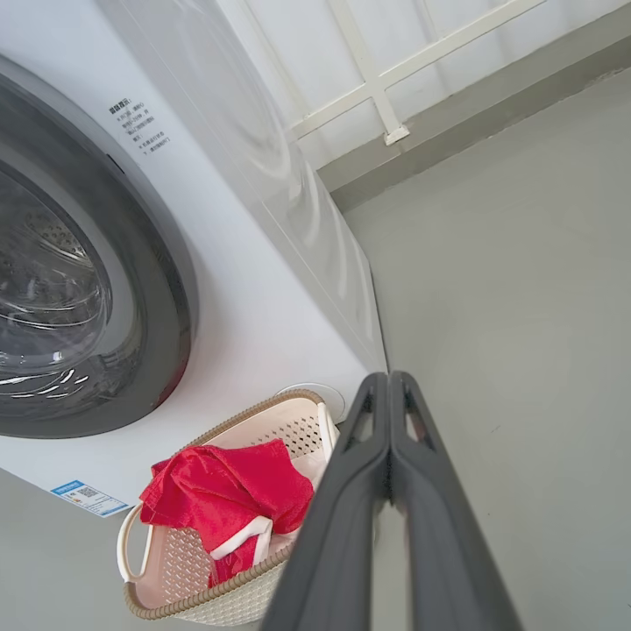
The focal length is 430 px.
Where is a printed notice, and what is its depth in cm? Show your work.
Position in the image: (80, 493)
Endpoints: (62, 485), (116, 511)
Size in the image = √((116 - 62)² + (511 - 485)²) = 60 px
Actual size ≈ 11.1 cm
Depth = focal length × actual size / size in the image = 430 × 11.1 / 60 = 79.5 cm
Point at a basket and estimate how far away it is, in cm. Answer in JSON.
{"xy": [166, 588], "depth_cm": 56.0}
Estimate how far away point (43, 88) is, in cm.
37.0
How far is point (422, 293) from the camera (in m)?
0.908
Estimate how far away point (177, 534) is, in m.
0.620
